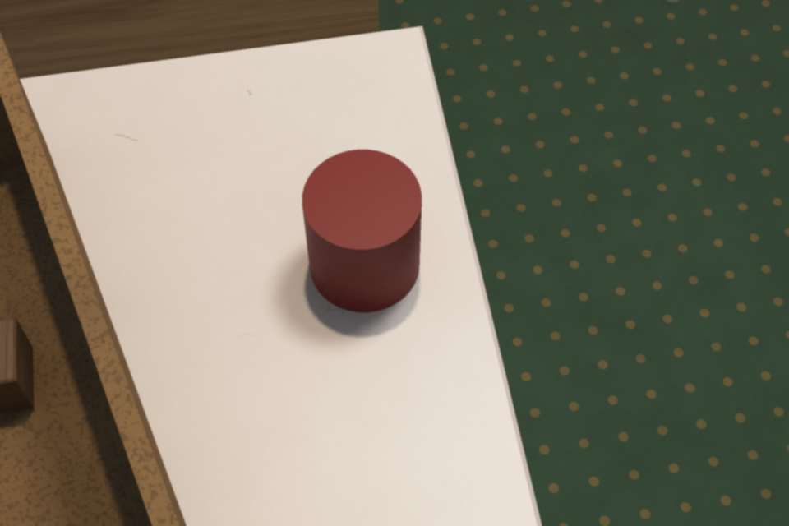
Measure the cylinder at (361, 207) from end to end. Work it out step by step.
True size ≈ 6.5 cm
Opposite edges: (361, 149), (361, 311)
Size in the image = 311 − 149 = 162 px
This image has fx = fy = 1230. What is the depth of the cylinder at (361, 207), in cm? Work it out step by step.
Distance = focal length × true size ÷ size in the image = 1230 × 6.5 ÷ 162 = 49.4 cm
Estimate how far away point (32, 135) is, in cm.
44.3
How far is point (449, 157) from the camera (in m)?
0.53
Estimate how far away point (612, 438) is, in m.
1.32
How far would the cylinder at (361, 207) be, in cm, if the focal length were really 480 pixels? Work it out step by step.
Distance = focal length × true size ÷ size in the image = 480 × 6.5 ÷ 162 = 19.3 cm
